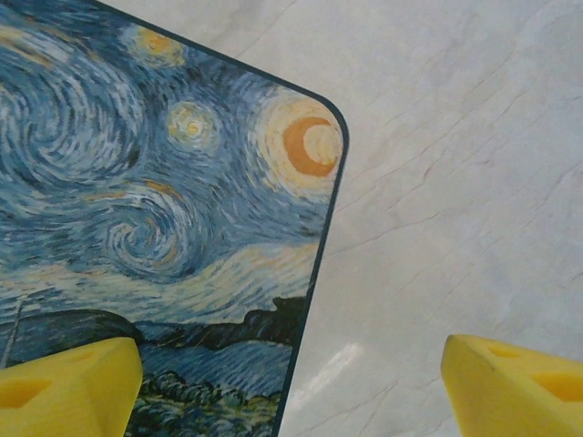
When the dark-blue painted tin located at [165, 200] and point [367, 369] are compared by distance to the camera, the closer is the dark-blue painted tin located at [165, 200].
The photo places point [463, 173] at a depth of 9.0 in.
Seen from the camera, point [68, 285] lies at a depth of 3.5 in.
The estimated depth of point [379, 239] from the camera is 8.0 in.
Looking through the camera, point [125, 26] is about 3.9 in away.
